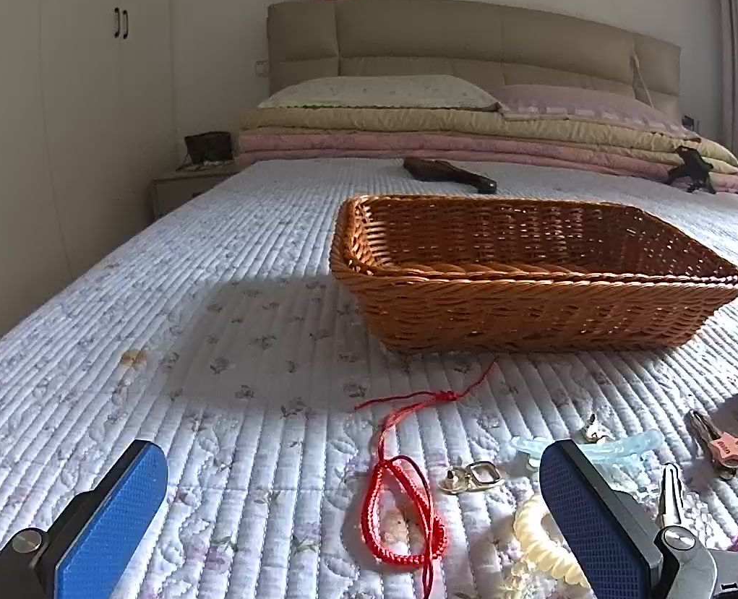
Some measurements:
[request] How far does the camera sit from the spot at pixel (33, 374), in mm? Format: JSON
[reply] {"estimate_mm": 241}
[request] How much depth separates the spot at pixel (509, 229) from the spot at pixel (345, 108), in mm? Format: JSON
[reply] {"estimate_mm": 794}
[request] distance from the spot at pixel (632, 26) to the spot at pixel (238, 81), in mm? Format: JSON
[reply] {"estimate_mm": 1894}
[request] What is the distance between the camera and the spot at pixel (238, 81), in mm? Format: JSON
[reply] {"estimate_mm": 1786}
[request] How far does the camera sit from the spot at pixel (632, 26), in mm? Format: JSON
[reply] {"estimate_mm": 1570}
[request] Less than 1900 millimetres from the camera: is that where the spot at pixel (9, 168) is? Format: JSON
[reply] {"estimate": true}
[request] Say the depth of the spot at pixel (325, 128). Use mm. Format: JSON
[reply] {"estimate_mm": 1186}
